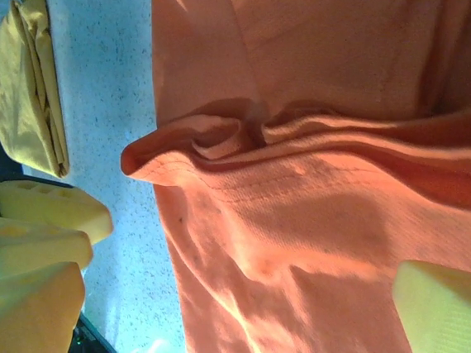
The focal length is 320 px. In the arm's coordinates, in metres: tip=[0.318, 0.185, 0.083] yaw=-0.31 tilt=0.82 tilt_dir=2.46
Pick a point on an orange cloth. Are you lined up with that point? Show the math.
Orange cloth: pixel (318, 155)
Going straight down, the gripper lands at: (316, 233)
Offset right in the image ~ 0.004 m
Offset up in the image ~ 0.032 m
Image right, in the arm's axes = (cos(yaw), sin(yaw)) = (cos(-0.31), sin(-0.31)) = (0.952, -0.305)
Image up, in the arm's axes = (-sin(yaw), cos(yaw)) = (0.305, 0.952)
Move = offset right * image right + offset up * image up = 0.004 * (0.952, -0.305) + 0.032 * (0.305, 0.952) = (0.014, 0.029) m
New position = tip + move = (0.318, 0.185) + (0.014, 0.029) = (0.332, 0.214) m
Distance to move = sqrt(0.014**2 + 0.029**2) = 0.032 m
Lined up (within 0.02 m)? 0.032 >= 0.02, so no
